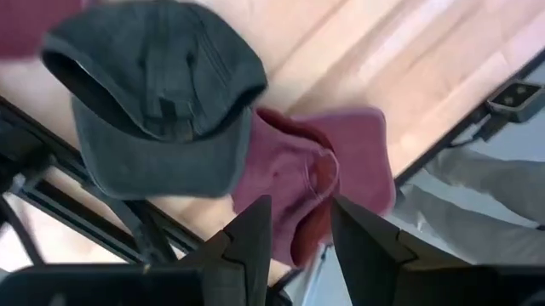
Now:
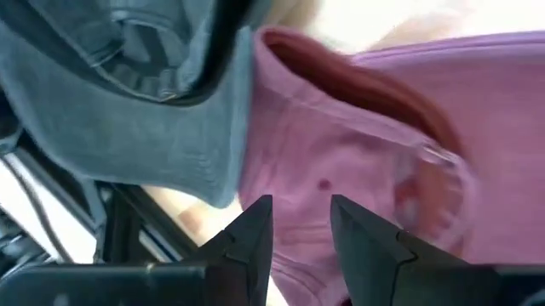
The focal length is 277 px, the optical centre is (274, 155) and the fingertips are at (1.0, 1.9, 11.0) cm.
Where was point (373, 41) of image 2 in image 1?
[289, 104]
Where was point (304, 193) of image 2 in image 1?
[267, 181]
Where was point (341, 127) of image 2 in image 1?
[285, 145]
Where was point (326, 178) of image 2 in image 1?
[276, 171]
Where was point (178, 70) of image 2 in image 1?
[194, 123]
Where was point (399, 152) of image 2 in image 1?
[308, 153]
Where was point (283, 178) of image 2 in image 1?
[256, 175]
